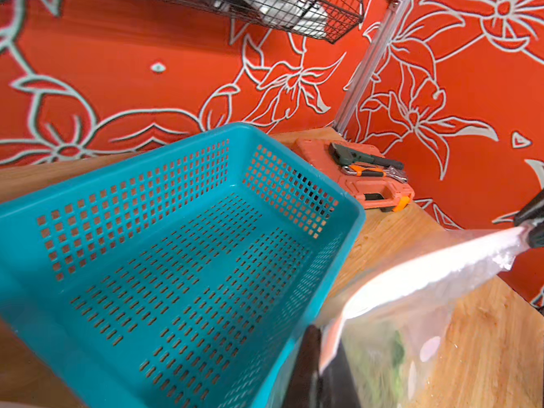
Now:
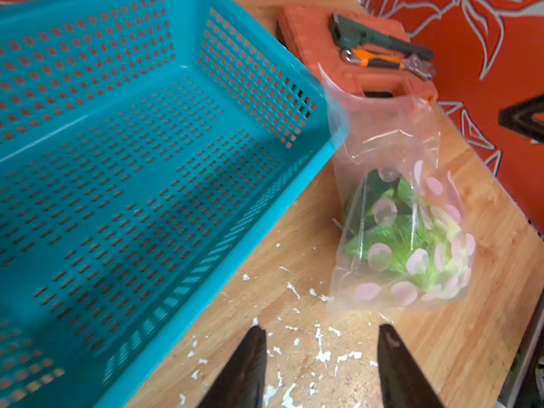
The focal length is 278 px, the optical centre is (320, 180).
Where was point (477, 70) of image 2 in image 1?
[437, 173]
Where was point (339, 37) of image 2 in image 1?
[338, 158]
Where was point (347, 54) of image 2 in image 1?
[346, 169]
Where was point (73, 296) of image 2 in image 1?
[170, 369]
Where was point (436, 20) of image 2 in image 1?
[399, 142]
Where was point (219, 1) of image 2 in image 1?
[266, 140]
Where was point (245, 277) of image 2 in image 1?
hidden
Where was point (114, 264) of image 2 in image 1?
[198, 339]
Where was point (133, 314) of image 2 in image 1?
[217, 383]
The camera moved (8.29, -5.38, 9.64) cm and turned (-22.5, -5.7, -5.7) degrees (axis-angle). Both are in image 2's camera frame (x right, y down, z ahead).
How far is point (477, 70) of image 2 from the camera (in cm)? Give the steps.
Same point in image 1: (437, 173)
Lens distortion: small, but non-square pixels can throw off triangulation
Depth: about 59.6 cm
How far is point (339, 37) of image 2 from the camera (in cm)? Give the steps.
Same point in image 1: (338, 158)
Lens distortion: small, but non-square pixels can throw off triangulation
Depth: about 44.5 cm
